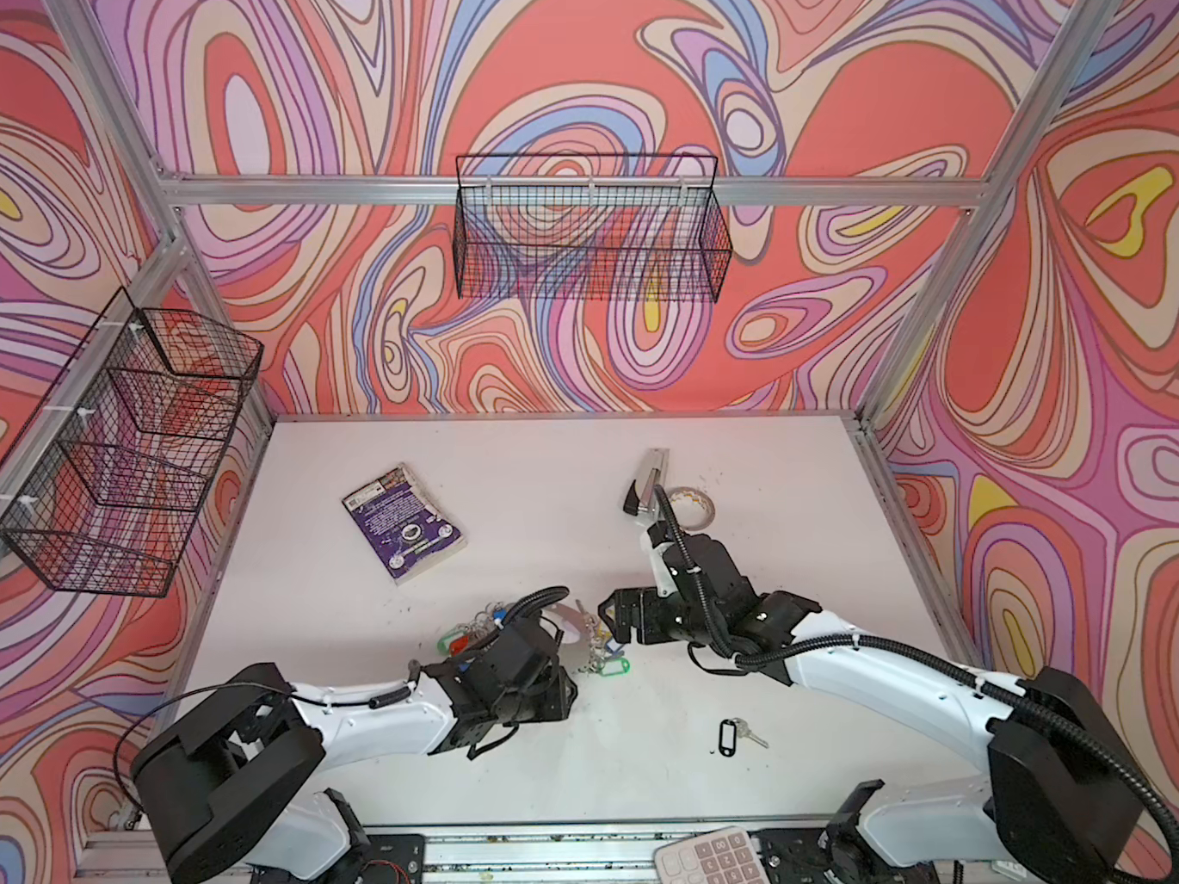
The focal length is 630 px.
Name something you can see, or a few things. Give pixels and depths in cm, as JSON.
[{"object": "key with black tag", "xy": [730, 730], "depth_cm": 85.6}]
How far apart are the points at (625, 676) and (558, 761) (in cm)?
14.9
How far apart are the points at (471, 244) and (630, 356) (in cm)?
38.3
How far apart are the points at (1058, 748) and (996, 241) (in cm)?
78.2
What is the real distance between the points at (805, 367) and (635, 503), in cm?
45.5
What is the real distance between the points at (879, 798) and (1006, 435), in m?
0.568
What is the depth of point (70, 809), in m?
0.740
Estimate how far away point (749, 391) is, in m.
1.263
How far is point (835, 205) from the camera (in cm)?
98.5
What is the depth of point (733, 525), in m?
1.085
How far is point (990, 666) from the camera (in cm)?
96.0
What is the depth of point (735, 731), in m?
0.854
